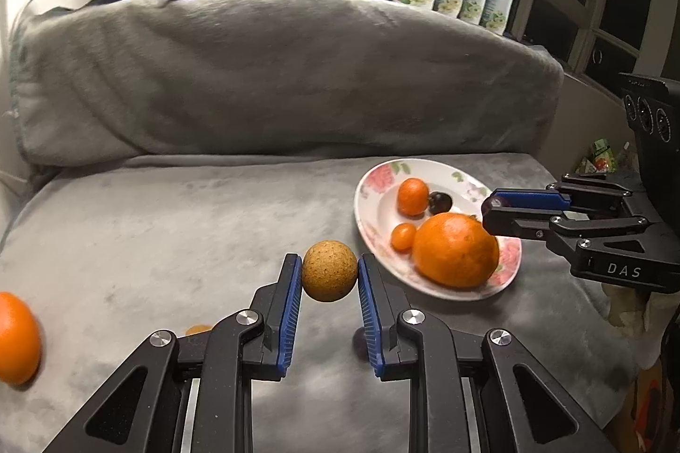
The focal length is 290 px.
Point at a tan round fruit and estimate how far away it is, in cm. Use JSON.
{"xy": [329, 266], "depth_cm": 11.2}
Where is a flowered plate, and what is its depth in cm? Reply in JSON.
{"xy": [376, 211], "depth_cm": 27.1}
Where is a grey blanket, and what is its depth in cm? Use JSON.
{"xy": [292, 65], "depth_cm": 26.6}
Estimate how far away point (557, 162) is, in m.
0.561
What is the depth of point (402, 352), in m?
0.068
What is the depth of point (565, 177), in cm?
16.4
